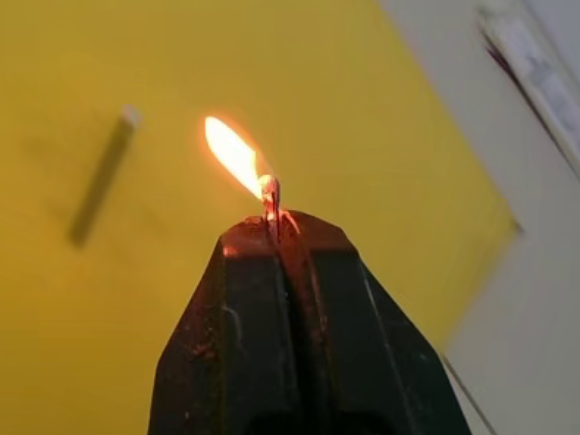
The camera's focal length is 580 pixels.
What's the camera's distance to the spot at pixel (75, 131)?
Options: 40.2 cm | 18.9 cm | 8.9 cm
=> 18.9 cm
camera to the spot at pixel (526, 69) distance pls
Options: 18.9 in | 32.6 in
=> 18.9 in
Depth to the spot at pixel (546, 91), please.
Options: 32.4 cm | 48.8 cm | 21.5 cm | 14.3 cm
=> 48.8 cm
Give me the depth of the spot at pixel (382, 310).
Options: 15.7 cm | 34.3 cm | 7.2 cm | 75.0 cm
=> 7.2 cm
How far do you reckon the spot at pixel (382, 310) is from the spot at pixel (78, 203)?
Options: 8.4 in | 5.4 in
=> 5.4 in
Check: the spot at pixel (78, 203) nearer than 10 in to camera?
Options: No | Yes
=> Yes
